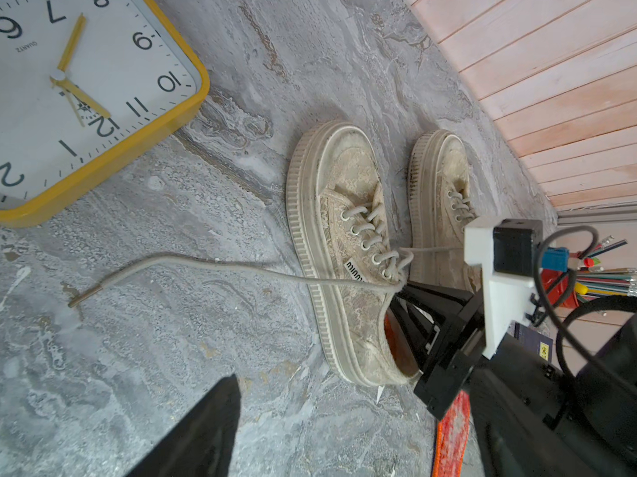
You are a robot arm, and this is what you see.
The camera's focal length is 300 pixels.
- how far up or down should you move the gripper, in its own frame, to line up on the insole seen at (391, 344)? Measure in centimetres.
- Down 13.1cm.
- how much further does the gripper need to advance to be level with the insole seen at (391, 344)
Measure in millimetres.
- 131mm.
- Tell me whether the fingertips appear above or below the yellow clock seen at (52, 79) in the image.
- Below.
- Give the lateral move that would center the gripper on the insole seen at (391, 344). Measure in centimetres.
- Right 3.3cm.
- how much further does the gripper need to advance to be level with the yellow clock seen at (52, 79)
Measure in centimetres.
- 12.1cm.
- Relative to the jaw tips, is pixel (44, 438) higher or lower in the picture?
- Lower.
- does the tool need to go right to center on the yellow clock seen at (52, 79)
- No.
